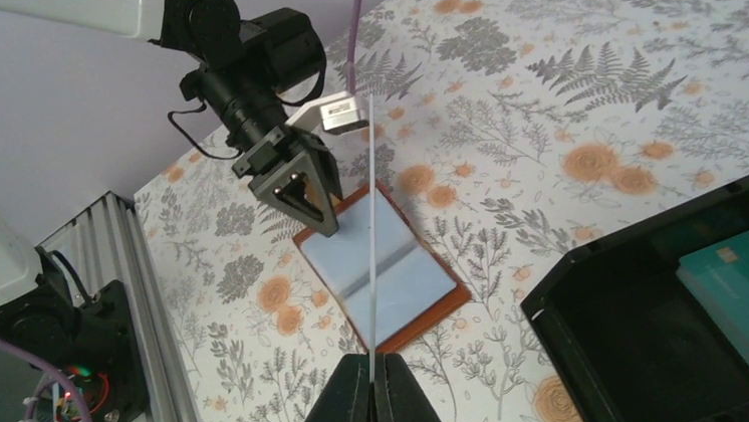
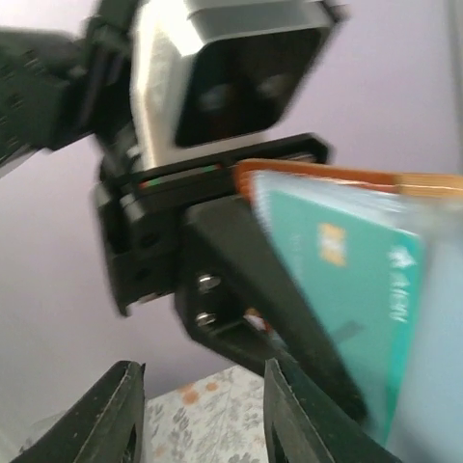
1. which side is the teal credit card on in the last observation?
Right.
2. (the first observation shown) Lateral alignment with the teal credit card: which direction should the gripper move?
Right.
